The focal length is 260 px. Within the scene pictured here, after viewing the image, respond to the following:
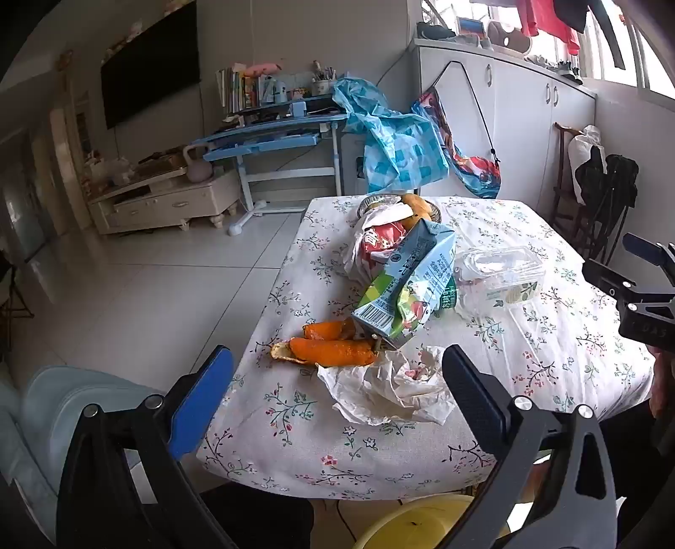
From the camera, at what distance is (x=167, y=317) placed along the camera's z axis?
0.903 m

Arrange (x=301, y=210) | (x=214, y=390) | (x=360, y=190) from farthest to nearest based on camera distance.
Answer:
(x=301, y=210), (x=360, y=190), (x=214, y=390)

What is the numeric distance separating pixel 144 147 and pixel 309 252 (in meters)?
2.162

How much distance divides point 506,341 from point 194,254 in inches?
56.38

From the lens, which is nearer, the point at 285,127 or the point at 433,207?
the point at 433,207

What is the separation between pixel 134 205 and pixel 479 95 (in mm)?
2335

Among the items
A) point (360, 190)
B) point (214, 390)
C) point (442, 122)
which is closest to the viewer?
point (214, 390)

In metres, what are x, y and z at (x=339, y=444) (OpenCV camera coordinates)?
(0.003, 0.125, 0.163)

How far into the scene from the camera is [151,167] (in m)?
1.406

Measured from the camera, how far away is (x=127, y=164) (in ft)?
4.813

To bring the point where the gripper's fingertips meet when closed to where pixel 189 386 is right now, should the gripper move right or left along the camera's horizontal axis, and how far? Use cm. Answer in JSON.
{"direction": "left", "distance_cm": 5.0}

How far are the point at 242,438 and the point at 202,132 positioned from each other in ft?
6.238

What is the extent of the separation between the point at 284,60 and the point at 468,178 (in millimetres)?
1258

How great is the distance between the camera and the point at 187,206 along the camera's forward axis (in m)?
1.408

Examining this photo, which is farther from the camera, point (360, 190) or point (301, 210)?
point (301, 210)

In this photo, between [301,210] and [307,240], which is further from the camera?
[301,210]

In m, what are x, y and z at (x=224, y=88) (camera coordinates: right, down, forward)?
(-0.635, -1.063, 1.098)

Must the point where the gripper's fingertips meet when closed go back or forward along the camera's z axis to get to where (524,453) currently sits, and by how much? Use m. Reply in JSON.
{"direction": "back", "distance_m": 0.090}

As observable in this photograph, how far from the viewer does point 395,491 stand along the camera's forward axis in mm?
147

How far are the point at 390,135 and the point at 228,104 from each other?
938mm

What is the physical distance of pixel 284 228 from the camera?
4.595ft

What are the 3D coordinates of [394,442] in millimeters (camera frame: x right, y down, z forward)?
(43, 125, 161)

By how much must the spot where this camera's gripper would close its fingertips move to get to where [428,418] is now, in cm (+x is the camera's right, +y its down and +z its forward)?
(6.6, 6.7, 2.6)

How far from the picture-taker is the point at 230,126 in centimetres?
117.9

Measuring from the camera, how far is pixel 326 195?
1.592 meters

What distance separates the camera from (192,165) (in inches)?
49.78

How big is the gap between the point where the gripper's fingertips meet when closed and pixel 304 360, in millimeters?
106
